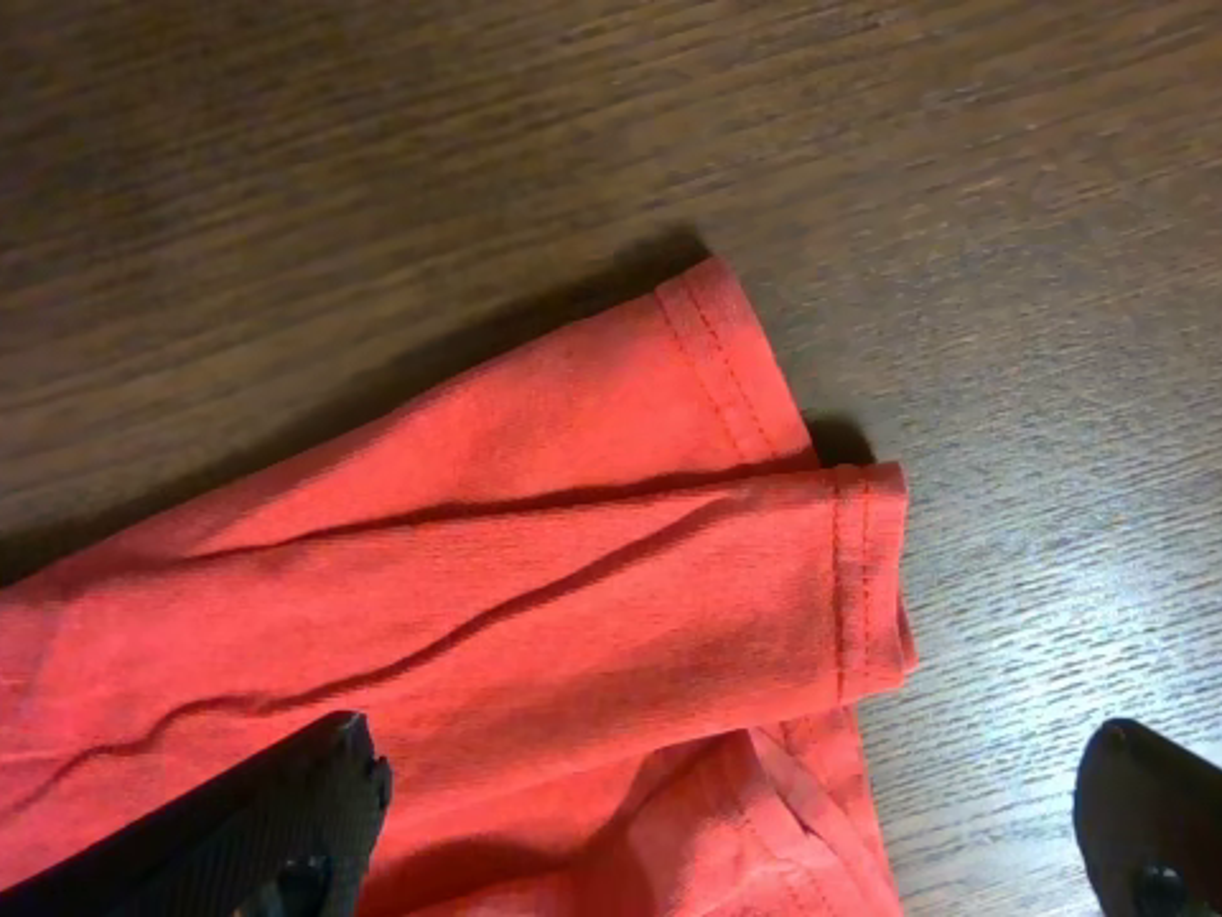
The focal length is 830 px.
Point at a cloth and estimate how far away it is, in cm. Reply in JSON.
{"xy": [563, 571], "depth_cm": 17.1}
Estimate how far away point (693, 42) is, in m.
0.152
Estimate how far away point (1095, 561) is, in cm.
19.2
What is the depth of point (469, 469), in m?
0.163
